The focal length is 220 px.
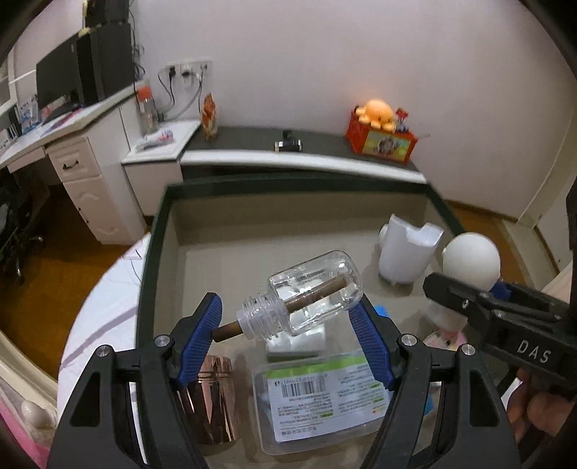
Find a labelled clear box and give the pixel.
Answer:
[325,393]

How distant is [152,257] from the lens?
0.128 m

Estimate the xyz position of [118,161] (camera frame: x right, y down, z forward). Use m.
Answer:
(-0.732, -0.338, 0.748)

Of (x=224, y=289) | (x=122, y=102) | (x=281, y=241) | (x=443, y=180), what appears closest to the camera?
(x=224, y=289)

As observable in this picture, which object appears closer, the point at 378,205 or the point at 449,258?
the point at 449,258

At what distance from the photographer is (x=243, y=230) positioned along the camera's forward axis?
20.8 cm

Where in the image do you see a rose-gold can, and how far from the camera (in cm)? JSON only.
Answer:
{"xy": [213, 393], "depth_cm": 9.1}

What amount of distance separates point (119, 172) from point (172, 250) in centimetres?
93.2

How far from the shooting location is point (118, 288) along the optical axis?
0.520 feet

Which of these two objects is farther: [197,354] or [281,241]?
[281,241]

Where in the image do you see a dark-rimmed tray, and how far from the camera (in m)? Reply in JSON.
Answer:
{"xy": [159, 231], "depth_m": 0.144}

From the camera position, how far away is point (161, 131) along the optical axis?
2.984 ft

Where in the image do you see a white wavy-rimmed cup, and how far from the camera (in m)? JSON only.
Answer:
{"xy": [408, 249], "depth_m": 0.162}

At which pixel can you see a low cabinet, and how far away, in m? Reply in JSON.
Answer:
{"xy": [307, 159], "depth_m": 0.892}

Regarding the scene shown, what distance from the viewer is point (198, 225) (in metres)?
0.196

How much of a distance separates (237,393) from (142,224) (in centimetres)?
119.9

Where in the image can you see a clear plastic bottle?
(310, 292)

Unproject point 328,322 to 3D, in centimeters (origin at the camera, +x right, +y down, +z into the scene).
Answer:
(3.5, 6.6, 16.3)

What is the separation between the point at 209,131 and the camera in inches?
36.30

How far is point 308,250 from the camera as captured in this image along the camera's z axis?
205mm

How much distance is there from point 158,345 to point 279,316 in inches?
2.02

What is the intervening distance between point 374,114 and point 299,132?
402 mm

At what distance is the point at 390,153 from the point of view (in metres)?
0.986
